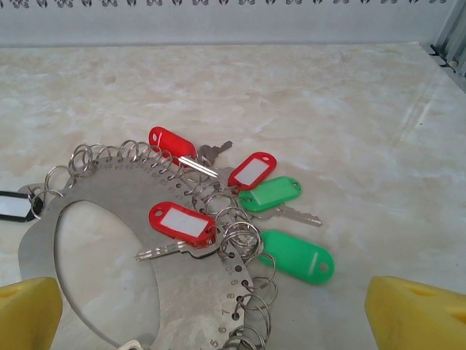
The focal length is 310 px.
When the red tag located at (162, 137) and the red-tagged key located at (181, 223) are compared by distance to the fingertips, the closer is the red-tagged key.
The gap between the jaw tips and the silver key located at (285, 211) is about 135 millimetres.
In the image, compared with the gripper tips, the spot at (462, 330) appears lower.
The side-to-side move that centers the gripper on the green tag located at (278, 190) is 48 millimetres to the right.
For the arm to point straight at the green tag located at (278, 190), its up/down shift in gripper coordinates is 37 millimetres down.
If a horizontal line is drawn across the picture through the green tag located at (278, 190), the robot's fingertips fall below it.
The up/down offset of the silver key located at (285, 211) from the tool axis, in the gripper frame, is 46 millimetres down.
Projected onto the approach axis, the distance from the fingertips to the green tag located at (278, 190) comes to 130 millimetres.
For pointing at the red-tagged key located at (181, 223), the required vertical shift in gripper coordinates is down.
